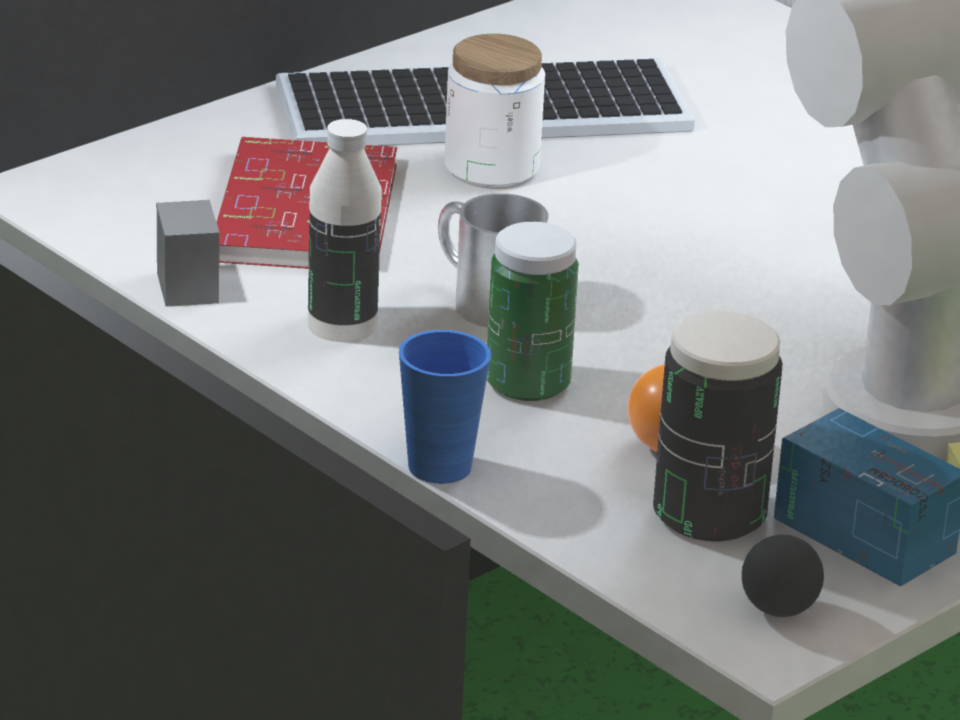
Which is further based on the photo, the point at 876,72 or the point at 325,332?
the point at 325,332

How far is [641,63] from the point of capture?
2.96m

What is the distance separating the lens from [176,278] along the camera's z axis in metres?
2.55

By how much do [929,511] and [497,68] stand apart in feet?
2.14

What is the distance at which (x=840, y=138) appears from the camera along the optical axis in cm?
287.6

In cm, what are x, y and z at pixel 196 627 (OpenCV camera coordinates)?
(-17.9, 16.9, 203.6)

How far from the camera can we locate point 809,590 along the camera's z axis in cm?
219.3

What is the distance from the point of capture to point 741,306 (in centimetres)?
260.1

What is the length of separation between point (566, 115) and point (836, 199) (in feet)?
1.72

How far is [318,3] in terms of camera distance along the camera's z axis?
9.605ft

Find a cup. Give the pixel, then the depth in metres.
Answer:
(442, 402), 2.307 metres

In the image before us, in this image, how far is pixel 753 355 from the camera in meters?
2.23

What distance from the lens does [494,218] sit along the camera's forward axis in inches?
101.49

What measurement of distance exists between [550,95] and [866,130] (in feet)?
1.92

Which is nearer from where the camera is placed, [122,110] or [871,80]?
[871,80]

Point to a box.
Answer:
(869, 496)

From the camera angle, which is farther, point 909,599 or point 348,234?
point 348,234

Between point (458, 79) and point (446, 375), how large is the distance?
500mm

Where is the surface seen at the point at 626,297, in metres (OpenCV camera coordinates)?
(0.119, -0.051, 2.605)
